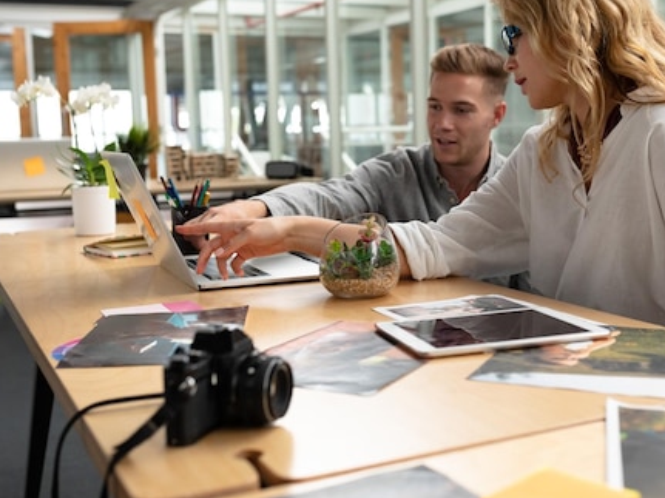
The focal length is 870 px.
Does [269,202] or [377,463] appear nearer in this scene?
[377,463]

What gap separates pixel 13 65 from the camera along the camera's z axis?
1013 cm

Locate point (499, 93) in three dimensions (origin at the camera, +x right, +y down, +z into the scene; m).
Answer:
(0.48, -0.45, 2.51)

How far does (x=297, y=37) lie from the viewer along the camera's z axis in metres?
7.12

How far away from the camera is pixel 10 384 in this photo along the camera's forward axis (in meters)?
3.81

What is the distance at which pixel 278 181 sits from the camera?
542cm

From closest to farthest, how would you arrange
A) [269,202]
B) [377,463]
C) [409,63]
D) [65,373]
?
[377,463], [65,373], [269,202], [409,63]

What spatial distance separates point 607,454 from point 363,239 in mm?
782

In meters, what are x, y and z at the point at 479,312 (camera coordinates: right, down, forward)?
(0.23, 0.10, 1.34)

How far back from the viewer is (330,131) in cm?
647

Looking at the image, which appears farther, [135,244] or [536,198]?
[135,244]

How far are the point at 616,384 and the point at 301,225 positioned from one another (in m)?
0.88

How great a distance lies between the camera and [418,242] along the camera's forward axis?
66.3 inches

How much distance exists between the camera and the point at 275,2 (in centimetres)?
721

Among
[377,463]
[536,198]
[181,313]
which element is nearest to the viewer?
[377,463]

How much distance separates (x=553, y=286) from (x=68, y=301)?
2.97ft

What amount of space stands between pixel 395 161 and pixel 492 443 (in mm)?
1750

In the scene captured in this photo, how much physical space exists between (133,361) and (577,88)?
932 mm

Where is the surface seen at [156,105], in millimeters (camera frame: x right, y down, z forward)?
(-2018, -1648, 10108)

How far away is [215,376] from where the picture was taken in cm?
83

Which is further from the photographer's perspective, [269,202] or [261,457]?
[269,202]

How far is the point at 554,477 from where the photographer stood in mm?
718

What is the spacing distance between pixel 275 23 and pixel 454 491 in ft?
22.6
